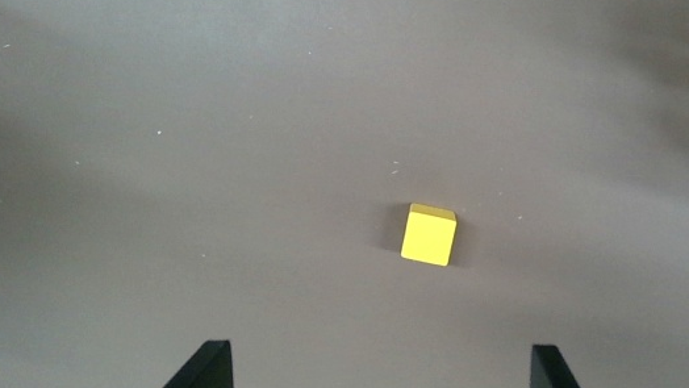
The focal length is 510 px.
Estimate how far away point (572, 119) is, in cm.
54.8
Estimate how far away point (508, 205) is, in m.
0.563
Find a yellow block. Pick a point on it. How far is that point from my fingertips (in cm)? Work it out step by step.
Where the fingertips would meet: at (386, 357), depth ≈ 16.4 cm
Yellow block: at (430, 229), depth ≈ 52.1 cm
Forward = object depth - fingertip depth = 52.1 - 16.4 = 35.7 cm
Right of the fingertips ≈ 2.1 cm
Down from the fingertips ≈ -0.1 cm
Distance = sqrt(forward^2 + right^2 + down^2) = sqrt(35.7^2 + 2.1^2 + (-0.1)^2) = 35.8 cm
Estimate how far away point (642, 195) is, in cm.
55.8
